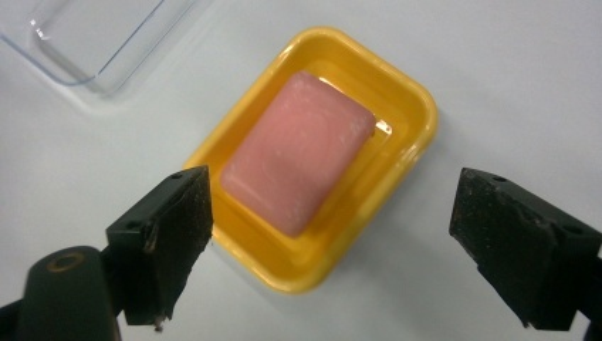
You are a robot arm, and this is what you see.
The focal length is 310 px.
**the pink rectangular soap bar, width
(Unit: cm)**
4.9

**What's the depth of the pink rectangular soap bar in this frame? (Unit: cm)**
15.3

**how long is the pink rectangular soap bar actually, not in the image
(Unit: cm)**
7.5

